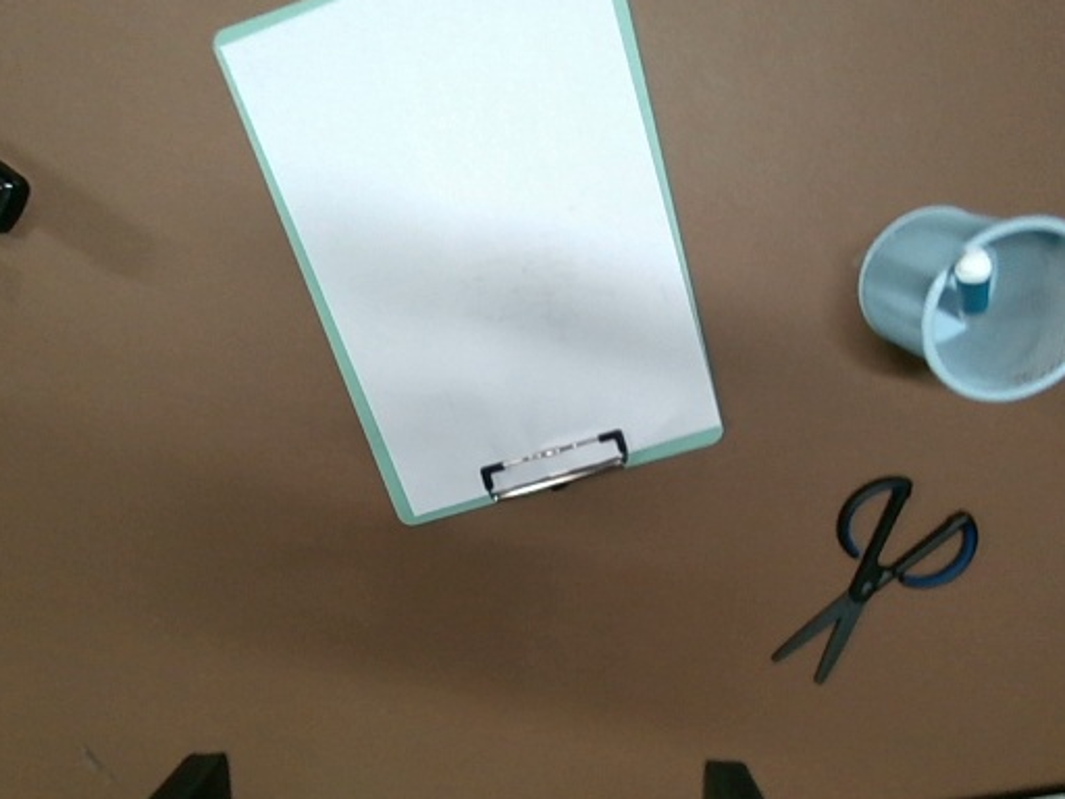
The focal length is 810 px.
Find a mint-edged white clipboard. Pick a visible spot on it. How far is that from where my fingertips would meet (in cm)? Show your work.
Where the fingertips would meet: pixel (474, 779), depth ≈ 16.4 cm
Mint-edged white clipboard: pixel (454, 134), depth ≈ 45.4 cm
Forward = object depth - fingertip depth = 45.4 - 16.4 = 29.0 cm
Right of the fingertips ≈ -3.0 cm
Down from the fingertips ≈ -25.9 cm
Distance = sqrt(forward^2 + right^2 + down^2) = sqrt(29.0^2 + (-3.0)^2 + (-25.9)^2) = 39.0 cm
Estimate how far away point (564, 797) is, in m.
0.63
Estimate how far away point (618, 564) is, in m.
0.56
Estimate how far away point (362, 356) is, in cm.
50.3
